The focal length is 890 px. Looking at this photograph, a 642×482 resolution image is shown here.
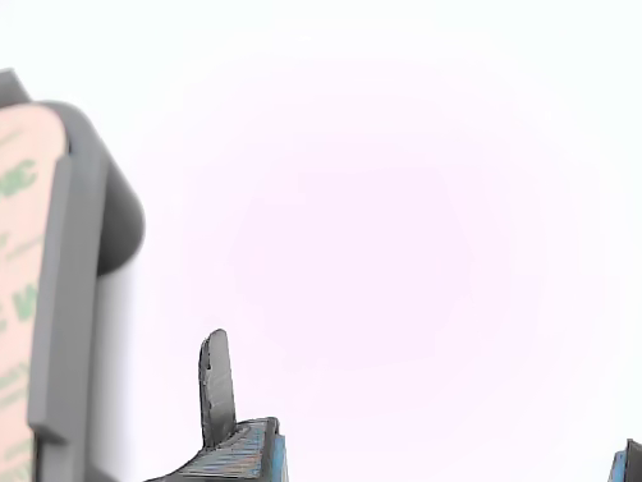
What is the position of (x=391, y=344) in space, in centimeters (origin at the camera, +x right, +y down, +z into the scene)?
(2.4, 3.5, 29.8)

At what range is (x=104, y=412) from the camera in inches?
11.98

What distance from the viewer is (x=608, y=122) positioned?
323 mm

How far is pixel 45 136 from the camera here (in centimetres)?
29.0

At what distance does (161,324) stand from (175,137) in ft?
0.266

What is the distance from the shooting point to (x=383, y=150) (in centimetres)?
33.3

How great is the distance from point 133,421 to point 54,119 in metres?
0.110

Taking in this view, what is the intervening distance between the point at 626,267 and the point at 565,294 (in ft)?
0.081

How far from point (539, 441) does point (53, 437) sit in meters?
0.153

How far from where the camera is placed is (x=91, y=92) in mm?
373

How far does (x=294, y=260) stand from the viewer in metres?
0.318

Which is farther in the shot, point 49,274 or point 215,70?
point 215,70

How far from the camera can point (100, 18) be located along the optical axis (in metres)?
0.394

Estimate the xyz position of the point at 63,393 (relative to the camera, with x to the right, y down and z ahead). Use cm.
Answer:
(-7.7, 4.4, 24.7)

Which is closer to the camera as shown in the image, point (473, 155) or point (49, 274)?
point (49, 274)

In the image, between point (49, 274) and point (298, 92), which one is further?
point (298, 92)

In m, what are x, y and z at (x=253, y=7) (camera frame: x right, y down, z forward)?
(-0.031, -0.104, 0.379)

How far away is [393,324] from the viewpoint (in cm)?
30.1

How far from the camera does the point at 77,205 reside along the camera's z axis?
27.4 cm

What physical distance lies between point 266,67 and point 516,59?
10.3cm

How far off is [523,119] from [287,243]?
4.01 inches
